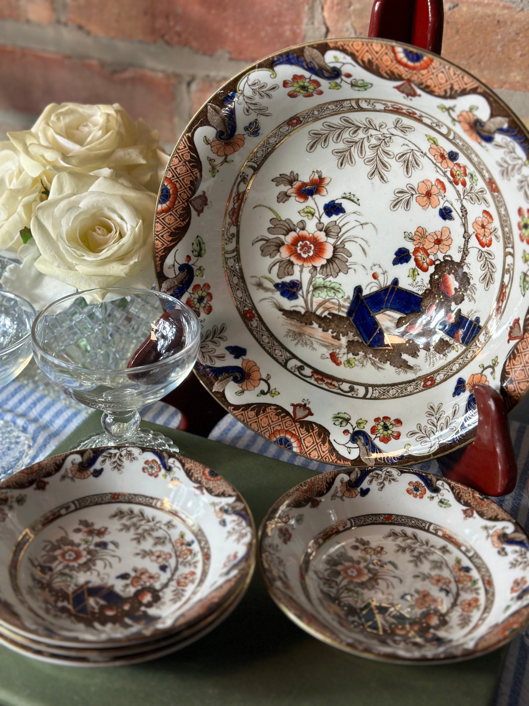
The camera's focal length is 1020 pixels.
Can you estimate how long the glass foot at pixel (130, 440) is in m? A rough figure will do.

0.06

